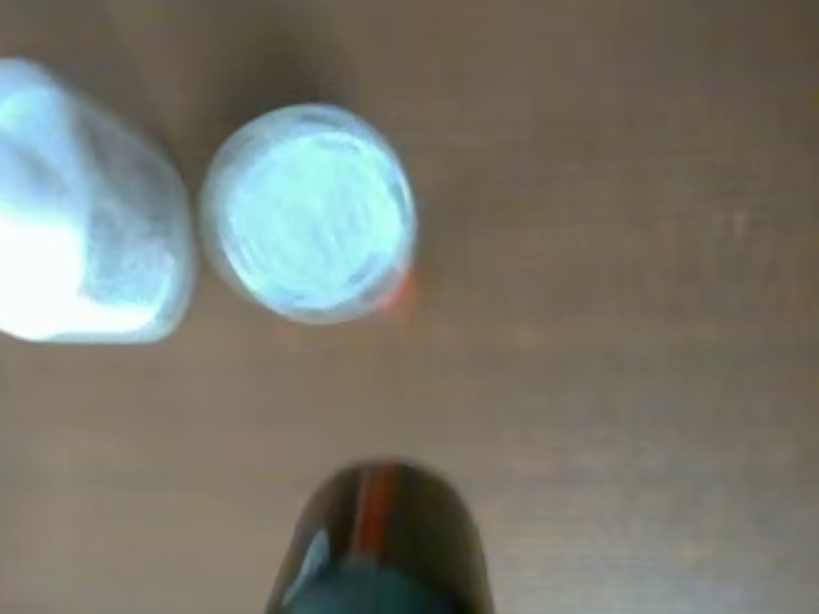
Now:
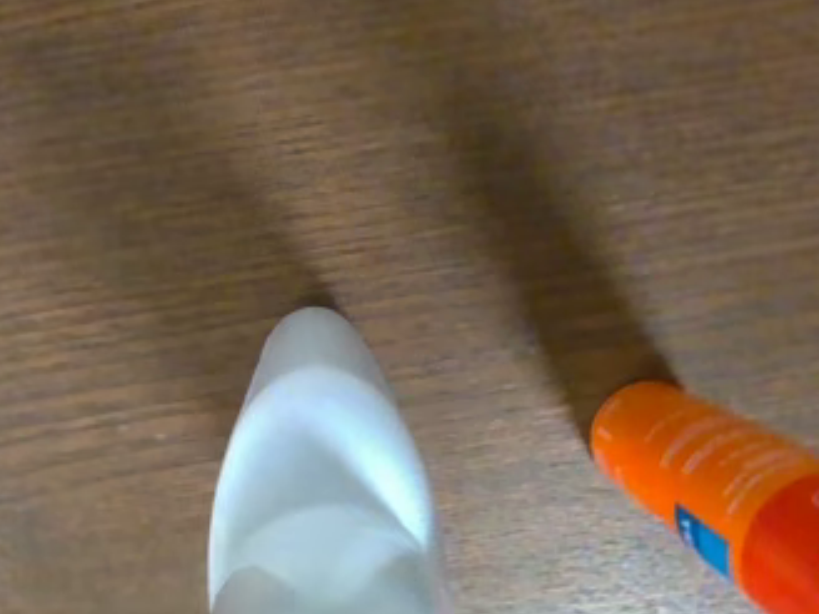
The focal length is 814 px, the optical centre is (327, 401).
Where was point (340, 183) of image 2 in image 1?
[181, 77]
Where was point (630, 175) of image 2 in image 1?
[375, 90]
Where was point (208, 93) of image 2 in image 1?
[107, 13]
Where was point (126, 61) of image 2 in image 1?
out of view
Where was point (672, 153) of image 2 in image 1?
[405, 78]
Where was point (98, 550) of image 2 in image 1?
out of view
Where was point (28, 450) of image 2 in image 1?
out of view
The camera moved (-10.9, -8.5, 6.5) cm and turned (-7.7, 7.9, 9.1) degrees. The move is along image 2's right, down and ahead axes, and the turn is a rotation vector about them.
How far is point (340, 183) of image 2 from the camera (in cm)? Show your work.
In image 1: (181, 77)
Lens distortion: small
Without the rotation = (181, 77) rotated by (7.7, -7.9, -9.1) degrees = (-17, -34)
Disparity in x = -17 − 340 = -357 px
Pixels from centre = -17 − 327 = -344 px
Depth = (focal length × move right − pixels from centre × move ahead) ÷ disparity = (814 × (-10.9) − (-344) × 6.5) ÷ (-357) = (-8872.6 − (-2236)) ÷ (-357) = -6636.6 ÷ (-357) = 18.6 cm
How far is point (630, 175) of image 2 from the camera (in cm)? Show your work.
In image 1: (375, 90)
Lens distortion: small
Without the rotation = (375, 90) rotated by (7.7, -7.9, -9.1) degrees = (200, -40)
Disparity in x = 200 − 630 = -430 px
Pixels from centre = 200 − 327 = -127 px
Depth = (focal length × move right − pixels from centre × move ahead) ÷ disparity = (814 × (-10.9) − (-127) × 6.5) ÷ (-430) = (-8872.6 − (-825.5)) ÷ (-430) = -8047.1 ÷ (-430) = 18.7 cm
